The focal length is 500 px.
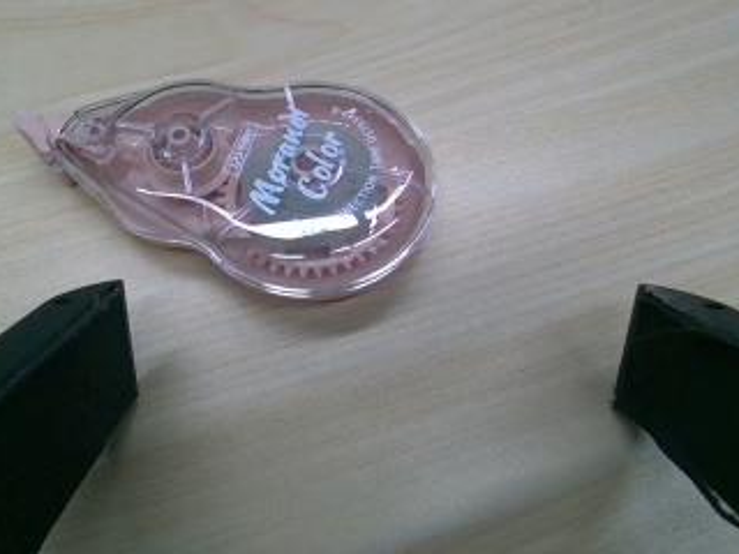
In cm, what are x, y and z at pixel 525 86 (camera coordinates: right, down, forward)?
(4.1, -5.1, 13.6)

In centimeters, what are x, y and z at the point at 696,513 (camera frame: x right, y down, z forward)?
(5.6, 4.1, 9.1)

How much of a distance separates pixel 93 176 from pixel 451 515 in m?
0.100

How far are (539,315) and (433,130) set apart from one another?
0.053 metres

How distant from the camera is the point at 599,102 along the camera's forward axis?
135 millimetres

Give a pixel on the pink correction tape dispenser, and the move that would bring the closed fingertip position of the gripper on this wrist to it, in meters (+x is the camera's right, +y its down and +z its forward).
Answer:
(245,183), offset (-0.026, -0.027, -0.013)

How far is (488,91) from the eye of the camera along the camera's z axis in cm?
13.5

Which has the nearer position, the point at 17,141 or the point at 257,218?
the point at 257,218

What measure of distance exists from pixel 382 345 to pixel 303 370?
16 mm

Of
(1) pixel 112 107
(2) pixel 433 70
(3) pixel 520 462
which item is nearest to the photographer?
(3) pixel 520 462

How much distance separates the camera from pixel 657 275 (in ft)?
0.367

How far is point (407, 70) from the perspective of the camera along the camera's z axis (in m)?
0.137

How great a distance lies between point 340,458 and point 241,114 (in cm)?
7.5

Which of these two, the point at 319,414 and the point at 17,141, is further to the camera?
the point at 17,141

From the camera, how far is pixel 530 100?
134mm

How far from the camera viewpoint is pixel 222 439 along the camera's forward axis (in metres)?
0.091

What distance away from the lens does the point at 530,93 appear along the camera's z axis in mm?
135

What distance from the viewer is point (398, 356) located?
100 millimetres
